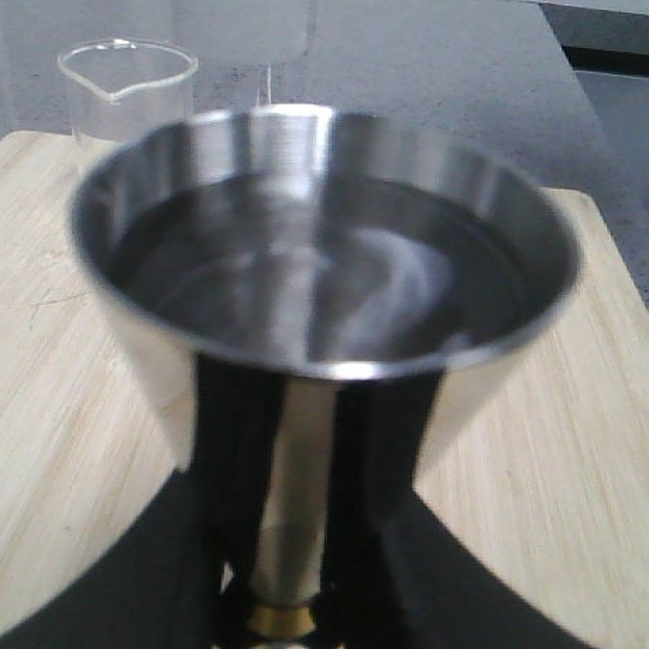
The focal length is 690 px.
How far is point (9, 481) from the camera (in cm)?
17.5
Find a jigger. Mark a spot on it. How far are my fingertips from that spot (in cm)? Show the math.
Where the fingertips would meet: at (285, 479), depth: about 11.6 cm
Jigger: at (322, 281), depth: about 10.7 cm
Ahead = object depth - fingertip depth = 10.7 - 11.6 = -0.9 cm
Right of the fingertips: about 0.6 cm
Down from the fingertips: about -3.3 cm
Straight-line distance = sqrt(ahead^2 + right^2 + down^2) = sqrt((-0.9)^2 + 0.6^2 + (-3.3)^2) = 3.5 cm
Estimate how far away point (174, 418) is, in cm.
7.0
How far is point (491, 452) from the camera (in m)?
0.194
